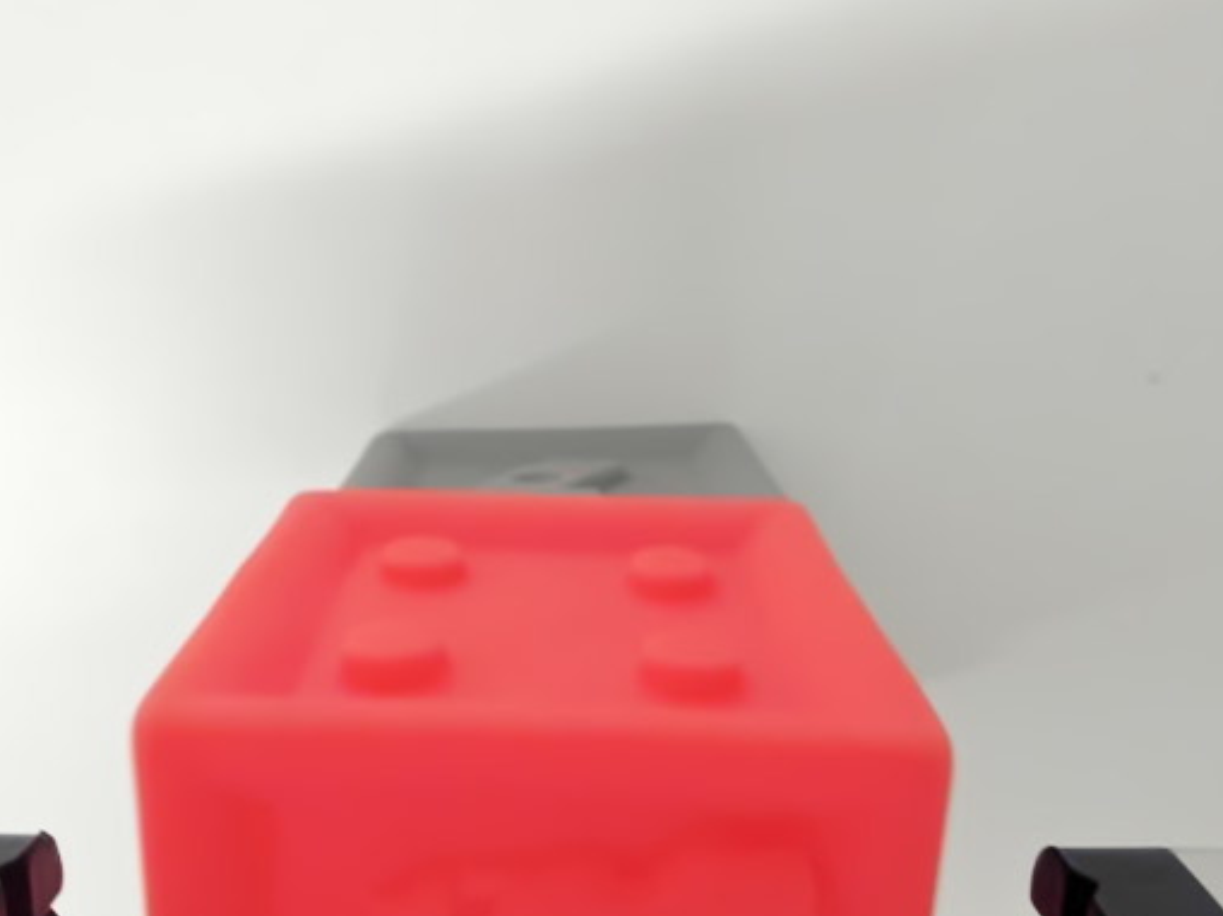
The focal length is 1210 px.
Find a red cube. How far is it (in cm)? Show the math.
Pixel: (544, 799)
Opposite edges: (142, 807), (943, 807)
Size in pixels = 943 - 142 = 801 px
True size ≈ 5.4 cm
Depth = focal length * true size / size in pixels = 1210 * 5.4 / 801 = 8.2 cm
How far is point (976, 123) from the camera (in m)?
0.171
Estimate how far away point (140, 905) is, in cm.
20.5
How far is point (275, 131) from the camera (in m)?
0.171
